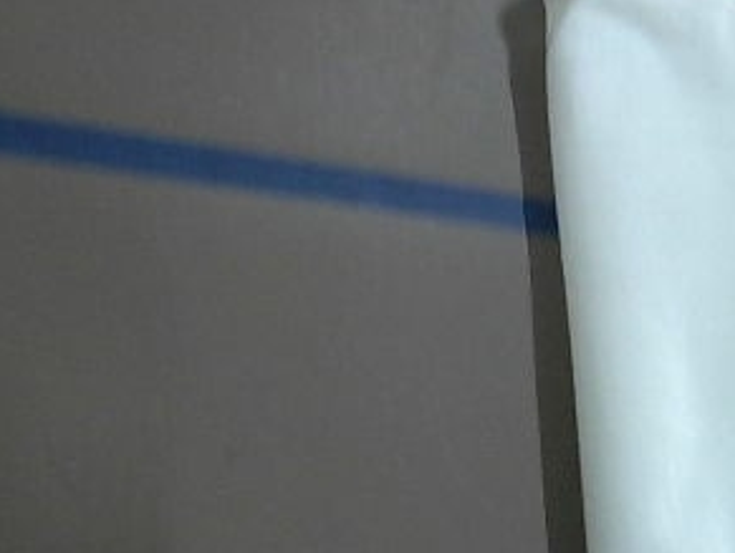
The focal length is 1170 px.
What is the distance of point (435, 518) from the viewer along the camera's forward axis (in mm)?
258

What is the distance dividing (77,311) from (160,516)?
0.144ft

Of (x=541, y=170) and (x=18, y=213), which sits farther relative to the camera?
(x=541, y=170)

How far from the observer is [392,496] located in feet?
0.838

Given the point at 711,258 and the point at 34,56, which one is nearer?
the point at 34,56

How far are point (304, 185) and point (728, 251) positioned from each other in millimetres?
117

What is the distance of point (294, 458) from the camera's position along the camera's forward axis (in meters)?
0.249

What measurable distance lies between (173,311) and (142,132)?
0.132 ft

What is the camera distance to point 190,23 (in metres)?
0.270

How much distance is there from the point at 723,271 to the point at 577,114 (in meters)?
0.057

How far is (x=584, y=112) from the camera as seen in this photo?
29.9cm

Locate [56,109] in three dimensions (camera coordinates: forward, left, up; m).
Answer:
(0.249, 0.065, 0.035)

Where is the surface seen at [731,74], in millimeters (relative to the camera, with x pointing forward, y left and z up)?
(324, -102, 57)

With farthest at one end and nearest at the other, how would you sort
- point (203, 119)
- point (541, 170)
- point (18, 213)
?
1. point (541, 170)
2. point (203, 119)
3. point (18, 213)

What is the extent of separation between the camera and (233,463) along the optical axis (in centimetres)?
24.3

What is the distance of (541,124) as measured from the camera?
30.5 cm

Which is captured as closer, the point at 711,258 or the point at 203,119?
the point at 203,119

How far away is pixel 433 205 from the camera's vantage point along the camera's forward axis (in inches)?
11.11

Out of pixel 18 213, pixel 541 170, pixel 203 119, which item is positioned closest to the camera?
pixel 18 213

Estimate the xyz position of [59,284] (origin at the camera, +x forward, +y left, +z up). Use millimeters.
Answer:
(239, 61, -1)

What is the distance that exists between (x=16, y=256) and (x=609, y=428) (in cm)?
13.6

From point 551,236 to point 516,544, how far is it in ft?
0.257

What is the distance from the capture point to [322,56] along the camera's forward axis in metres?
0.282
